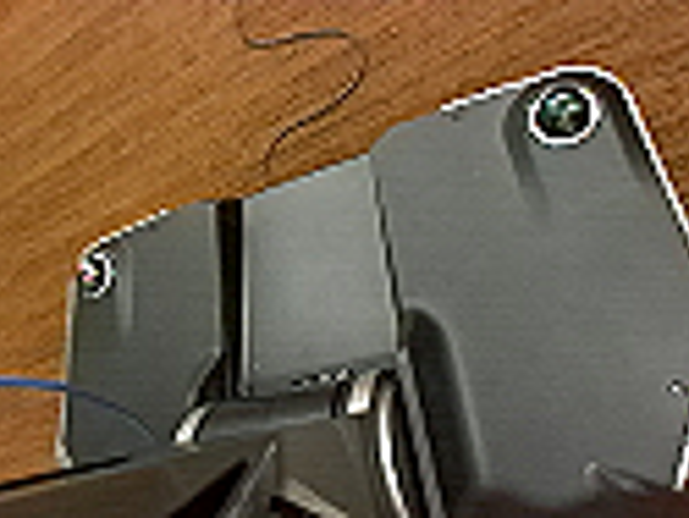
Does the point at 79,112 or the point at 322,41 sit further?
the point at 79,112

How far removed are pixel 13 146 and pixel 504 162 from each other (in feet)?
3.286

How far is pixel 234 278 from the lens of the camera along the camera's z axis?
1.775 feet

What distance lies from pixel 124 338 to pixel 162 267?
0.092 metres

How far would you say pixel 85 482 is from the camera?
7.27 inches

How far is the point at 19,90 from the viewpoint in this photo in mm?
1022

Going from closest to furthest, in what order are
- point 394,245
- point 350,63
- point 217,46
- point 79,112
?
point 394,245
point 350,63
point 217,46
point 79,112

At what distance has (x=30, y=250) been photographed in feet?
3.414

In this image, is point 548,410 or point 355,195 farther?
point 355,195

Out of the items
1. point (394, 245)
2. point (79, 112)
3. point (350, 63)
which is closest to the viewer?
point (394, 245)

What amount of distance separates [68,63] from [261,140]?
0.560 meters

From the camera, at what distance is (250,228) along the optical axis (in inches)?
22.01

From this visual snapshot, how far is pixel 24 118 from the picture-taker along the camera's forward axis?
1.003 m

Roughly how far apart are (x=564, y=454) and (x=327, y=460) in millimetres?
188

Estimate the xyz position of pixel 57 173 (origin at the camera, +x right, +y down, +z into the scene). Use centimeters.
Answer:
(-60.3, -18.1, 105.7)

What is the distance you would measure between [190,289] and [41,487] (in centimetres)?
36.9

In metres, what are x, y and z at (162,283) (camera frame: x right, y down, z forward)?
(-0.202, 0.028, 0.557)

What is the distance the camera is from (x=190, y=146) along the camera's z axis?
91.1 centimetres

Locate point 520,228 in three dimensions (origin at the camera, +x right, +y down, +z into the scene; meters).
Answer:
(0.149, -0.026, 0.419)

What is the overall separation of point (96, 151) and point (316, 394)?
887 mm

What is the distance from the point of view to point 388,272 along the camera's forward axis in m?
0.473

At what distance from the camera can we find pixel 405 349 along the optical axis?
42.3cm

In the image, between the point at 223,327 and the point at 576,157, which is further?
the point at 223,327
